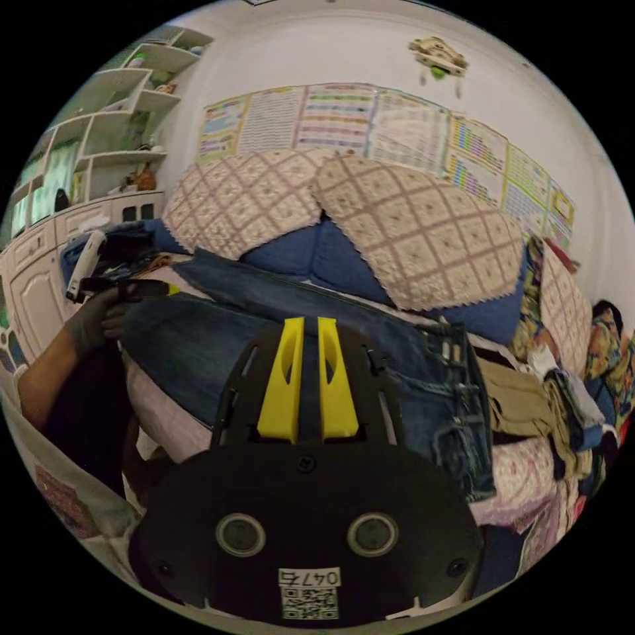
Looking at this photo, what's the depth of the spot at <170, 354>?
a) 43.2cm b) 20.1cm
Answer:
a
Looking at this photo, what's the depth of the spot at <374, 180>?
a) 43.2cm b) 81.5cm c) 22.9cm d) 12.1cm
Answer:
b
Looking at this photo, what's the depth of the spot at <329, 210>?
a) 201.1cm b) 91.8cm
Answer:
b
